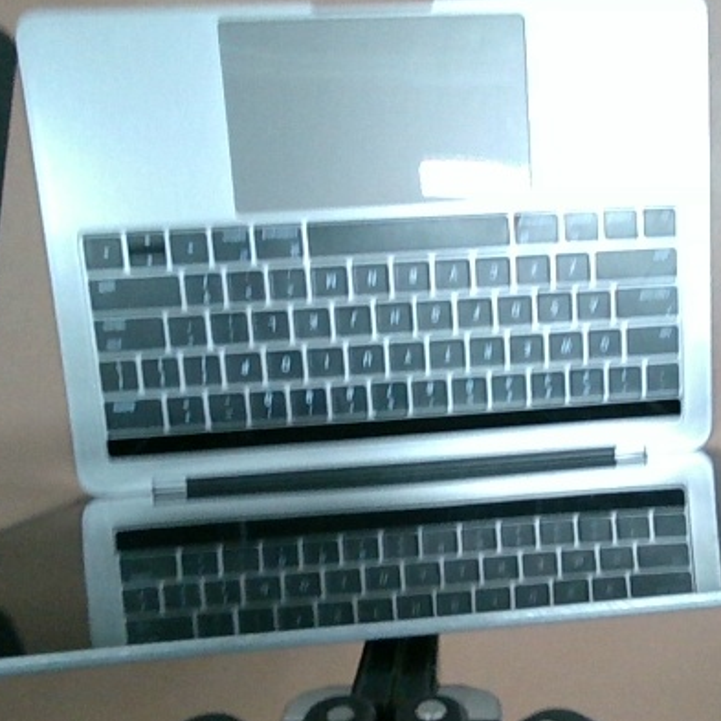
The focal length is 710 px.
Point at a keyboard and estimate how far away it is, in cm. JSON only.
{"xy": [217, 578], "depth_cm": 25.0}
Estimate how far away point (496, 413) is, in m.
0.34
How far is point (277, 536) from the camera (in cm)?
29.1
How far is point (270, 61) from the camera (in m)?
0.31
